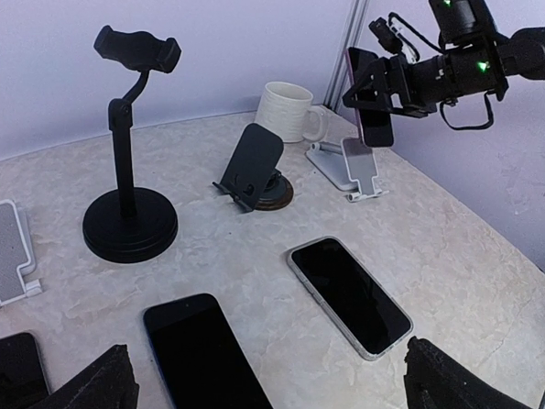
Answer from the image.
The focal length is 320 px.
### Tell me how far into the scene pixel (115, 348) sits, measured from the camera.
a) 87 mm
b) 44 mm
c) 173 mm
a) 87 mm

### Tell me how far into the scene pixel (213, 327) sits, measured from the camera.
a) 148 mm
b) 480 mm
c) 266 mm
c) 266 mm

### Tell me how far into the scene pixel (419, 193) sits, measured from the camera.
a) 873 mm
b) 542 mm
b) 542 mm

### Tell me how far into the scene pixel (106, 52) sits, measured from the camera.
a) 134 mm
b) 760 mm
c) 426 mm
d) 239 mm
d) 239 mm

### Tell me how far into the scene pixel (482, 133) sits, measured from the camera.
a) 59 mm
b) 553 mm
c) 263 mm
d) 125 mm
b) 553 mm

